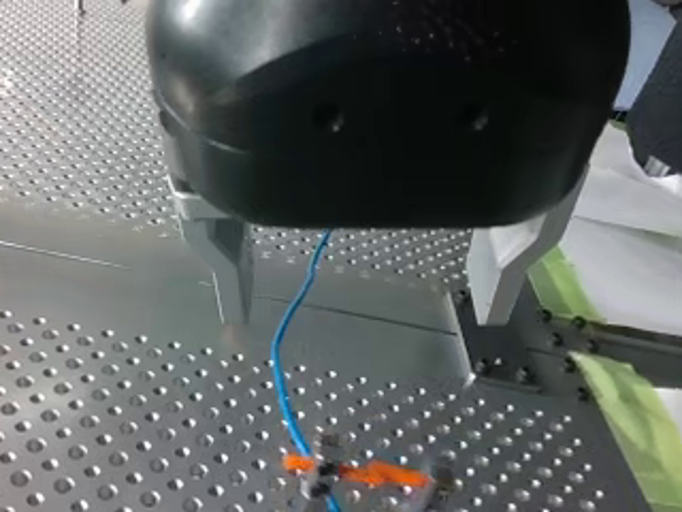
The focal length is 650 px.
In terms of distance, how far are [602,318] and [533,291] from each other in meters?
0.060

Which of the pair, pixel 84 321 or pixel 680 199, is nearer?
pixel 84 321

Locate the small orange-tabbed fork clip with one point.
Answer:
(359,472)

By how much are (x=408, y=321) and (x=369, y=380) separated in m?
0.080

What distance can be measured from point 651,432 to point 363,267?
235 millimetres

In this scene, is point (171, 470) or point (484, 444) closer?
point (171, 470)

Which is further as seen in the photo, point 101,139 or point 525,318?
point 101,139

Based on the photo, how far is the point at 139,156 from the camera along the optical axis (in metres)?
0.587

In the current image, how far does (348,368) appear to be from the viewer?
1.375 ft

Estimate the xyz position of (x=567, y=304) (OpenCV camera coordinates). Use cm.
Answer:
(19.4, 4.1, 56.2)

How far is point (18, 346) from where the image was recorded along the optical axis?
0.362m

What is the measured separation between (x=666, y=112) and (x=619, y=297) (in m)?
0.582

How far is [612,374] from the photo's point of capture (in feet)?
1.583

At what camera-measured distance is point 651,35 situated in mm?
1155

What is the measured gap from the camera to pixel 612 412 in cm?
44.8

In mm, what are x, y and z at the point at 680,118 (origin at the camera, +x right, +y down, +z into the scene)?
(518, -209, 1019)

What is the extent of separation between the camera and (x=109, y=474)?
0.309m

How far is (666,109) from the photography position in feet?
3.437
